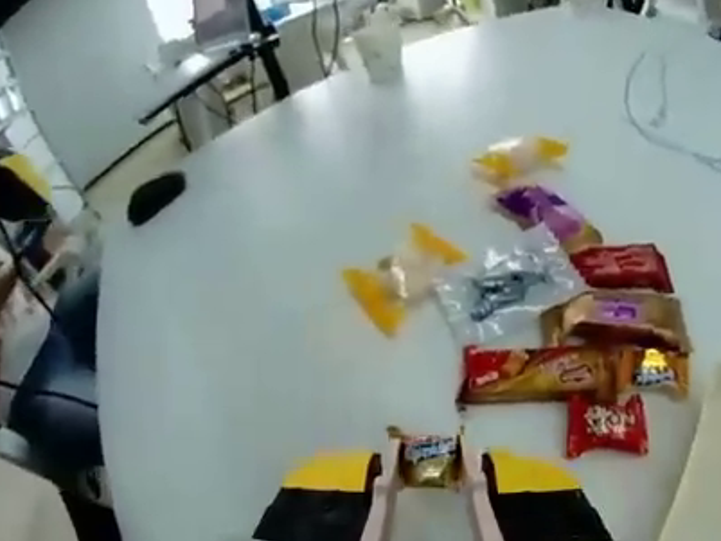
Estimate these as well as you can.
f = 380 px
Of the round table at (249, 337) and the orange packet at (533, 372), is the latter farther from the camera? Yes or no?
no

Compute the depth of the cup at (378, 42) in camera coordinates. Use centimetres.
The depth is 47.8 centimetres.

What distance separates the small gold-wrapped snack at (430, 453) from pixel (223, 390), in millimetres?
My estimate is 165 millimetres.

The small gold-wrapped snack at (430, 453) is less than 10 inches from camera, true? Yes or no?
yes

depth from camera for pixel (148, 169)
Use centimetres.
I'd estimate 296.2 centimetres.

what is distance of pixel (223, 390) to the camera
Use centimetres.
The camera is 23.9 centimetres from pixel (223, 390).

